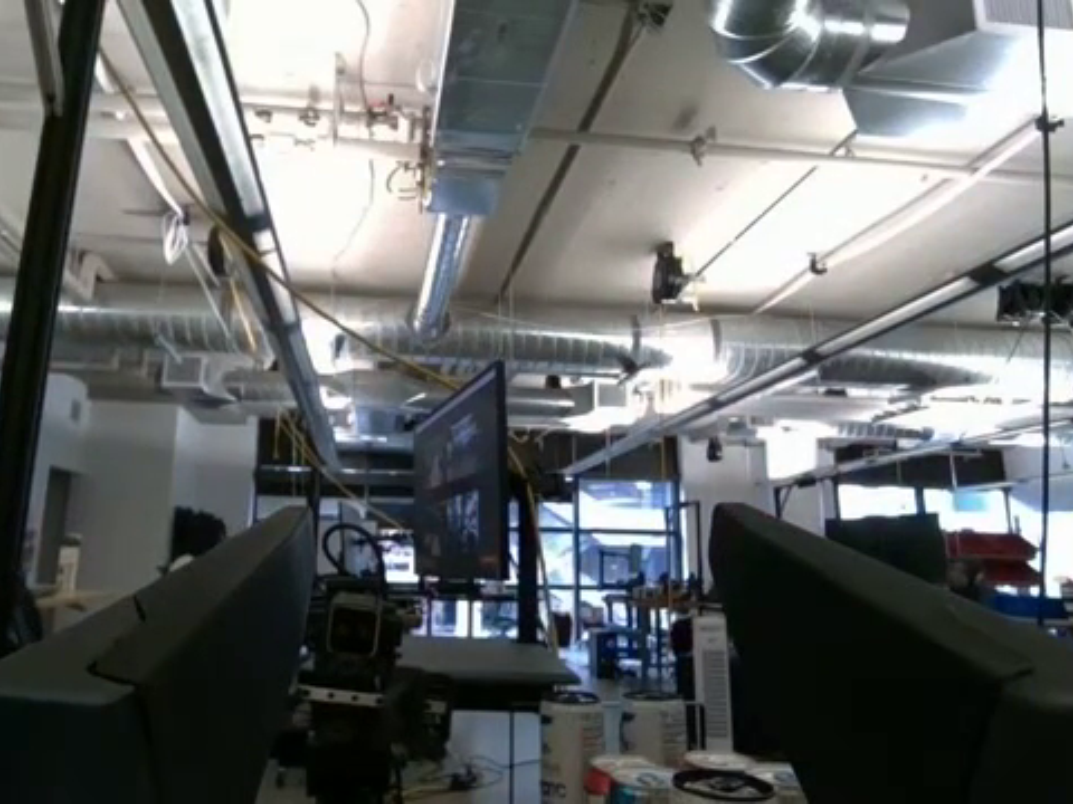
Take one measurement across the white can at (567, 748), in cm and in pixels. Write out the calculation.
Physical size ≈ 5.2 cm
Endpoints: (542, 748), (602, 748)
Apparent size = 602 − 542 = 60 px
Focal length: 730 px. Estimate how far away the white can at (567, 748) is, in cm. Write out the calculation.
Depth = focal length × physical size / apparent size = 730 × 5.2 / 60 = 63.3 cm
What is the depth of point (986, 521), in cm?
499.3
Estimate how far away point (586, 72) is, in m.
2.681
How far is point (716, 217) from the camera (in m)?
3.570
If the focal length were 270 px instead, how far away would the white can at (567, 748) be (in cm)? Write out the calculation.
Depth = focal length × physical size / apparent size = 270 × 5.2 / 60 = 23.4 cm
